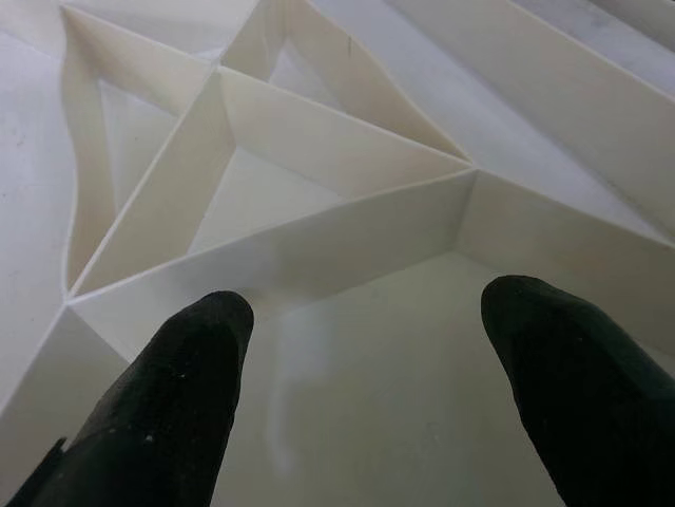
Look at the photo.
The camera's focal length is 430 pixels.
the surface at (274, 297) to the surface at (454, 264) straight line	5.9 centimetres
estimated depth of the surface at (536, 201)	12.2 centimetres
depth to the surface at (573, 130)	16.3 centimetres
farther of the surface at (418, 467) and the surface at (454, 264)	the surface at (454, 264)
